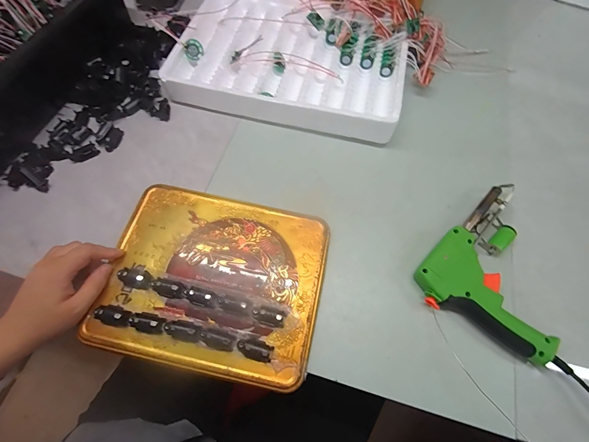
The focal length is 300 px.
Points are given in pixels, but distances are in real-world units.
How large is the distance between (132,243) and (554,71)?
2.425 ft

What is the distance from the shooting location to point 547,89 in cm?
50.9

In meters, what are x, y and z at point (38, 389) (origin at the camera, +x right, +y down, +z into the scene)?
(-0.639, 0.419, 0.736)

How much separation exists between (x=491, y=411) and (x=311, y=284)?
21.4cm

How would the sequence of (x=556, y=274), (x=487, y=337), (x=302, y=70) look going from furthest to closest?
1. (x=302, y=70)
2. (x=556, y=274)
3. (x=487, y=337)

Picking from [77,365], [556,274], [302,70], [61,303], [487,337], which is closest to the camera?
[61,303]

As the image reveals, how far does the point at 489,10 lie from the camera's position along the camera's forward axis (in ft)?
1.899

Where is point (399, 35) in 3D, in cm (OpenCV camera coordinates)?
(16.4, -28.9, 46.2)

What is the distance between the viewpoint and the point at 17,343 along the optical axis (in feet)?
0.906

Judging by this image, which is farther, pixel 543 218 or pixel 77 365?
pixel 77 365

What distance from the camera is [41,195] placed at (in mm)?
384

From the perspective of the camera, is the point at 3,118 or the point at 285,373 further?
the point at 3,118

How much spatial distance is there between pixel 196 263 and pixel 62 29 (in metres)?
0.361

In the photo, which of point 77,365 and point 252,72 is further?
point 77,365

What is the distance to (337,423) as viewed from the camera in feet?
1.357

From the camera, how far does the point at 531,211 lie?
15.95 inches

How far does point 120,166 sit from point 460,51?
0.581 meters

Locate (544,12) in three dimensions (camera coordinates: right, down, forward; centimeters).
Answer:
(49.9, -41.7, 59.3)

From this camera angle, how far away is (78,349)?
2.553 feet

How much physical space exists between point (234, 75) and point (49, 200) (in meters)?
0.305

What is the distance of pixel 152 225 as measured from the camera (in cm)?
35.6

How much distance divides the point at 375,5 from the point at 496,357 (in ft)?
1.679

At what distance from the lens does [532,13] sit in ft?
1.934
